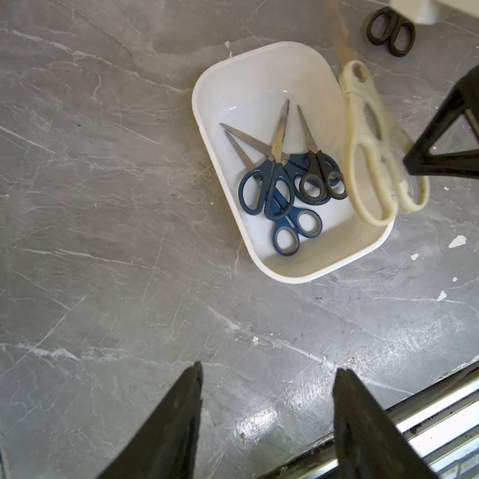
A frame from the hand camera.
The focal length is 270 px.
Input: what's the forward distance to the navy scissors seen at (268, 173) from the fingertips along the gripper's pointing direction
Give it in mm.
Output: about 263 mm
